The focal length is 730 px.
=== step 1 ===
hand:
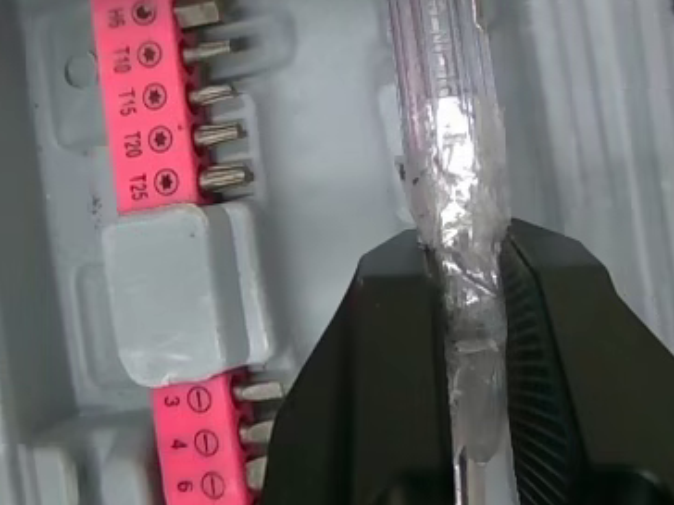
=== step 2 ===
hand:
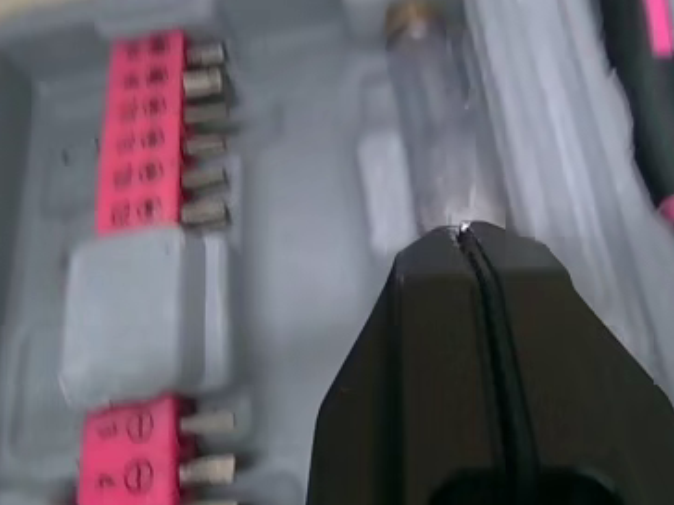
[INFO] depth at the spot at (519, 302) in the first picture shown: 0.082 meters
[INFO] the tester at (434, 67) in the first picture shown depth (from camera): 0.094 meters
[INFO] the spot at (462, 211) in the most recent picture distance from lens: 0.129 meters
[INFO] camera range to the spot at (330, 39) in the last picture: 0.154 meters
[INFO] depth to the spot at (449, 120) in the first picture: 0.094 meters
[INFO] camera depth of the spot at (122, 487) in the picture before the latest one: 0.148 meters
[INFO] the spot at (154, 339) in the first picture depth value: 0.135 meters
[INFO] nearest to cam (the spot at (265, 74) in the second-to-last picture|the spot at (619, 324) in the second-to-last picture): the spot at (619, 324) in the second-to-last picture
